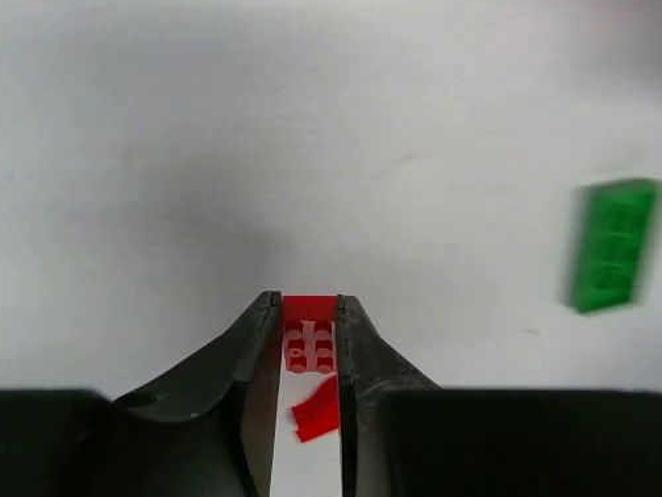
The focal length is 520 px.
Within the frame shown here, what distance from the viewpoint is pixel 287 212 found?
0.665 ft

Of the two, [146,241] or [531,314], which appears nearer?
[146,241]

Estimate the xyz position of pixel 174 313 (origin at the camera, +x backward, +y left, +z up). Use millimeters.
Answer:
(-214, 65, -27)

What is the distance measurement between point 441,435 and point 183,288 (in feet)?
0.62

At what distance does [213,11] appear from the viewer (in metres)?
0.16

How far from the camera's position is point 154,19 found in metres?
0.16

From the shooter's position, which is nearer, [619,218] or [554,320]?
[619,218]

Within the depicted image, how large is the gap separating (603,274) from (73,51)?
0.24 m

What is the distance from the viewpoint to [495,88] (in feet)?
0.64

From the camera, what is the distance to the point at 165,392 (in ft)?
0.25

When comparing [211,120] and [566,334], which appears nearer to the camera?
[211,120]

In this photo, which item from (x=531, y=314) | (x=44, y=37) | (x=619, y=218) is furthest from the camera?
(x=531, y=314)

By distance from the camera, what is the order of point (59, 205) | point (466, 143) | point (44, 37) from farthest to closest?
1. point (466, 143)
2. point (59, 205)
3. point (44, 37)

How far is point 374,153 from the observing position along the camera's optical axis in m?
0.20

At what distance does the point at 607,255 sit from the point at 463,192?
0.08m

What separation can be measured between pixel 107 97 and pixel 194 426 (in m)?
0.15

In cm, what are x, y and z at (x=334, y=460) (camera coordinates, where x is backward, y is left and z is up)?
(-4.9, 0.0, -2.0)

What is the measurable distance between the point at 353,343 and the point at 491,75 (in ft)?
0.45

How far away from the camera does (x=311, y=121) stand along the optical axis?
7.37 inches

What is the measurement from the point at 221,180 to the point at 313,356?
0.273 feet

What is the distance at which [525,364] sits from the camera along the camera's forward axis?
27.7 cm

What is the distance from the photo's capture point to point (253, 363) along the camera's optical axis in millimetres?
92

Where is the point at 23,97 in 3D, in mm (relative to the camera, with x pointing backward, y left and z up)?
(-163, 98, 48)
